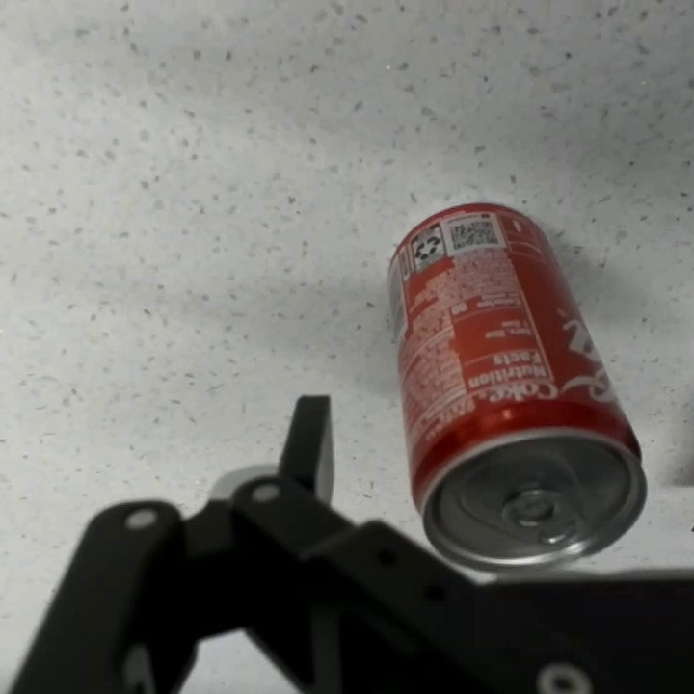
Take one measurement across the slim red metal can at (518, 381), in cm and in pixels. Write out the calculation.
Physical size ≈ 5.2 cm
Endpoints: (404, 425), (597, 352)
Size in the image = √((597 - 404)² + (425 - 352)²) = 206 px
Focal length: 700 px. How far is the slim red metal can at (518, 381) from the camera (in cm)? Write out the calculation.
Distance from the camera = focal length · physical size / size in the image = 700 · 5.2 / 206 = 17.7 cm
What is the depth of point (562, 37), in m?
0.20
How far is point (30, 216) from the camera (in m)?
0.22
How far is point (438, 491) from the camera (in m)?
0.17
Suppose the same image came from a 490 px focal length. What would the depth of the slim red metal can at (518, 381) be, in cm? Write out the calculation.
Distance from the camera = focal length · physical size / size in the image = 490 · 5.2 / 206 = 12.4 cm
